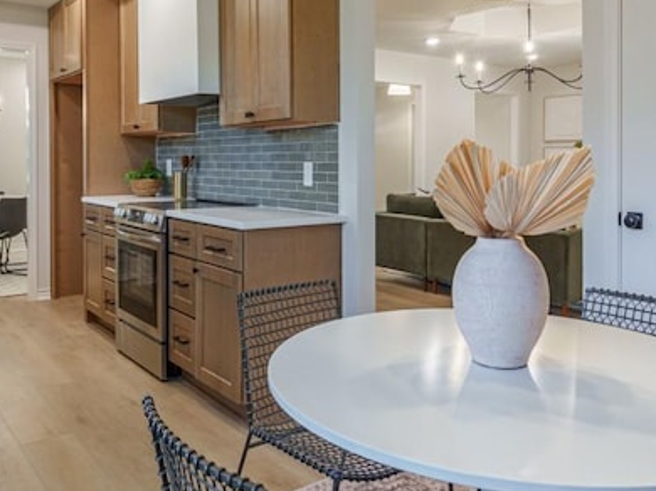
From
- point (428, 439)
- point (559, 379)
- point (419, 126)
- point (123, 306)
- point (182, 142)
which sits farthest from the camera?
point (419, 126)

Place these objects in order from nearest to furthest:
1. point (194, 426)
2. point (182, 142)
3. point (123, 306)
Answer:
point (194, 426)
point (123, 306)
point (182, 142)

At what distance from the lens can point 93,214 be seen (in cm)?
450

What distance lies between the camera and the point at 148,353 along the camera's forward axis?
362 cm

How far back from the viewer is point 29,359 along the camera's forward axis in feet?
12.7

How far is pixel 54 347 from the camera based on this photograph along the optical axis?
412 cm

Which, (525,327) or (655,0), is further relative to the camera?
(655,0)

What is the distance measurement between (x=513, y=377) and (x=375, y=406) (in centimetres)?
32

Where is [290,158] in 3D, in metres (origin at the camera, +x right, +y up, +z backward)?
(-0.22, 0.51, -3.57)

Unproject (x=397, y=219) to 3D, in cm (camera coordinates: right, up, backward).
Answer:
(69, 27, -621)

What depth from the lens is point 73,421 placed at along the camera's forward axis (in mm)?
2977

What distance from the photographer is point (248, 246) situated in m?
2.79

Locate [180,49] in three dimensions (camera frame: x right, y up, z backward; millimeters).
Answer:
(-909, 1209, -3693)

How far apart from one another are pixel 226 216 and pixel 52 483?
1.37m

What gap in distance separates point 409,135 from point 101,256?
5369 millimetres

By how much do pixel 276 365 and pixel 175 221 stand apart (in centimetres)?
211

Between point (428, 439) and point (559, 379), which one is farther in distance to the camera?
point (559, 379)

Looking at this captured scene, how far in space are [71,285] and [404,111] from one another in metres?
5.18

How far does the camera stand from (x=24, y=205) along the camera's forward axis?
21.4 feet

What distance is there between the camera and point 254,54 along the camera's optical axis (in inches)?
129

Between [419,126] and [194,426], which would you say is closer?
[194,426]

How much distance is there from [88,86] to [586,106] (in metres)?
3.71

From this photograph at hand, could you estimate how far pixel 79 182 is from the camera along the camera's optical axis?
553 cm
